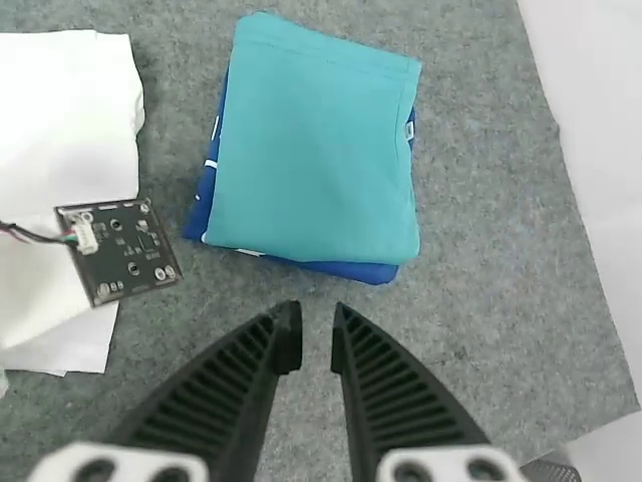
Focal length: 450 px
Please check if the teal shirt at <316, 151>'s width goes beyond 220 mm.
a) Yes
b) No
b) No

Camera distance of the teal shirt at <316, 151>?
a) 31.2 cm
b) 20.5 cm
a) 31.2 cm

